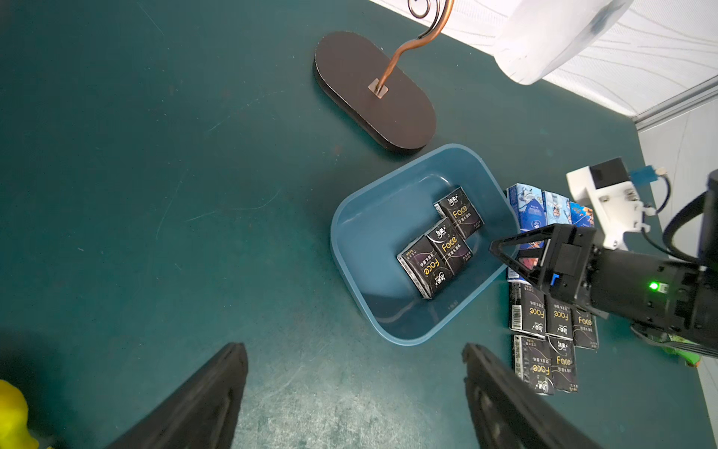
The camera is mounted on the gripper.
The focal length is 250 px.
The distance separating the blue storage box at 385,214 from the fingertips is 0.266 metres.
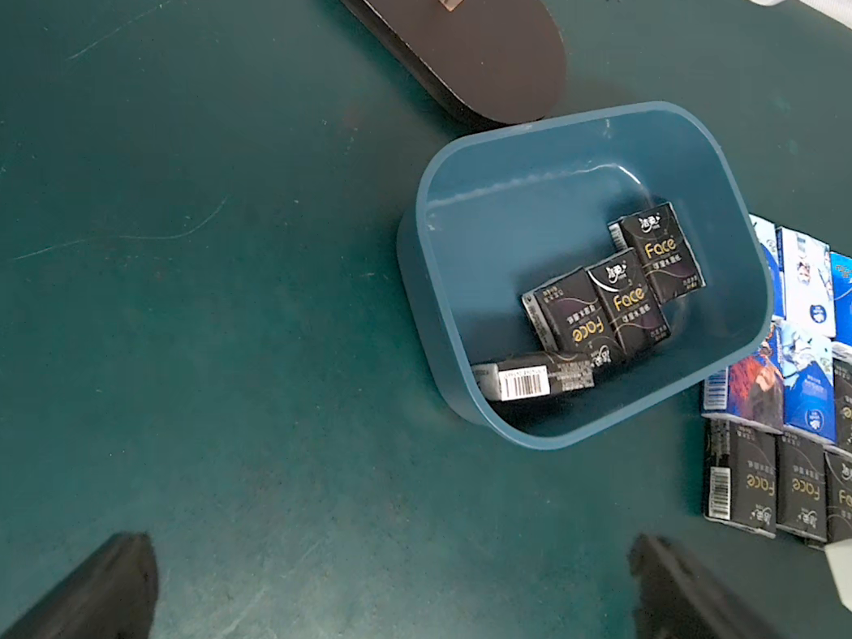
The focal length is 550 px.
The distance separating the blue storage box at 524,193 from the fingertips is 0.319 metres.
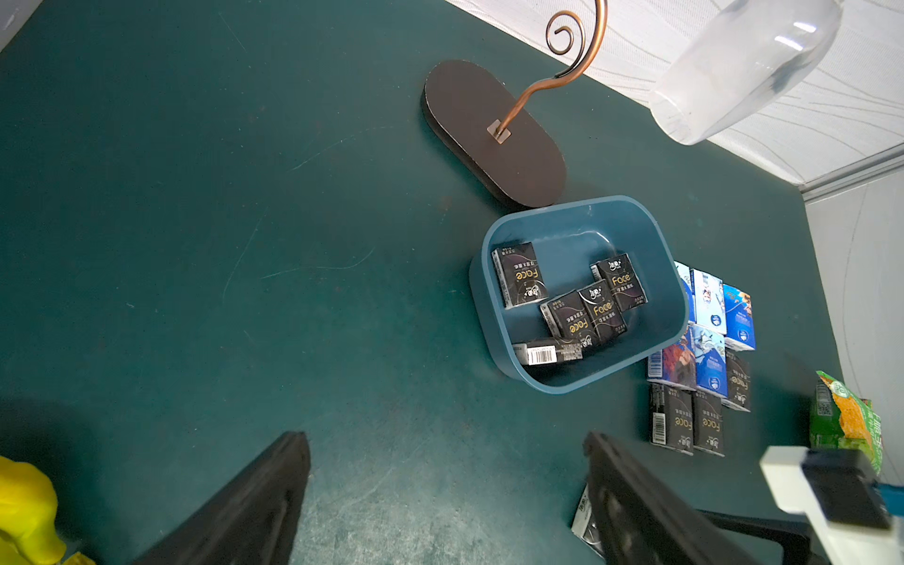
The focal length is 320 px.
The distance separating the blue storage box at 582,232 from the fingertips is 0.365 metres.
